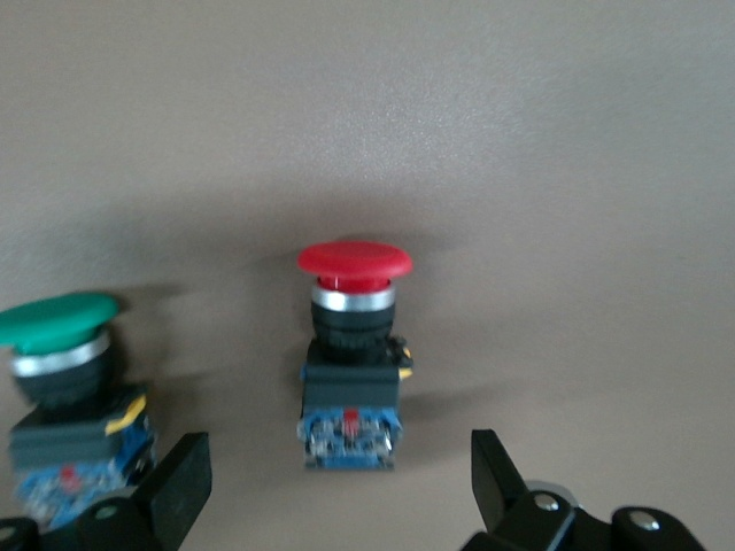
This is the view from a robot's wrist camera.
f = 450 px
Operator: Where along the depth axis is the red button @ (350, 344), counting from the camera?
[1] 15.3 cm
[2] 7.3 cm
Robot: 1
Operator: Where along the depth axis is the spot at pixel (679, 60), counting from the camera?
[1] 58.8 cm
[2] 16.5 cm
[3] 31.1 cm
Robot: 2
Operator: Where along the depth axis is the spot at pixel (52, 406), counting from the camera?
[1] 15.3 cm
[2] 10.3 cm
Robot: 1
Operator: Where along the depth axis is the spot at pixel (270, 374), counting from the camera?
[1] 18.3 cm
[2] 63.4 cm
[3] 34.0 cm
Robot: 1
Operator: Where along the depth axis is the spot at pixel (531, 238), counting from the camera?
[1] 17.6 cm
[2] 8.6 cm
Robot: 1
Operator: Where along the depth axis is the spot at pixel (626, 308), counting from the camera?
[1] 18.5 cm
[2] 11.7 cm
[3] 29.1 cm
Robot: 1
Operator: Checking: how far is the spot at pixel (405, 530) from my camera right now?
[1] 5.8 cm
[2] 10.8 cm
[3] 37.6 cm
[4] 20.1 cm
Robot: 4
